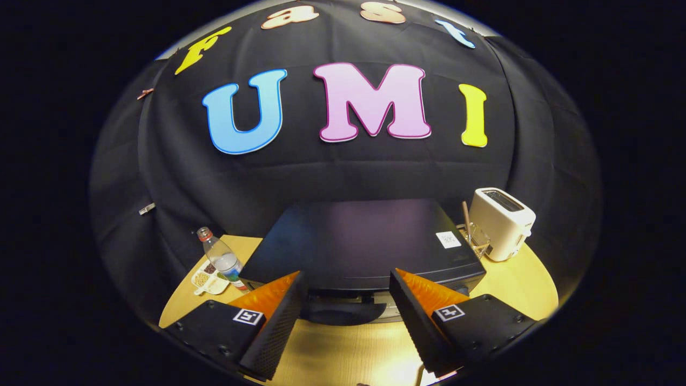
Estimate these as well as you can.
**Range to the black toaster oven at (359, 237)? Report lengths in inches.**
Close to 10.3in.

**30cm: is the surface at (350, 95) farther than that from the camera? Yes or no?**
Yes

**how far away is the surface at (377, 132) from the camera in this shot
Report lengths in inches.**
That's 19.1in.

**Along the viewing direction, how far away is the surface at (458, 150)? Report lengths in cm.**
It's roughly 50.6cm from the lens.

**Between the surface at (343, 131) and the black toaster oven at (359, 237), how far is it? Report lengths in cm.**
Best guess: 36.5cm.

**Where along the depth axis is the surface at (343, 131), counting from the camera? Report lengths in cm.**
I'd estimate 48.5cm.

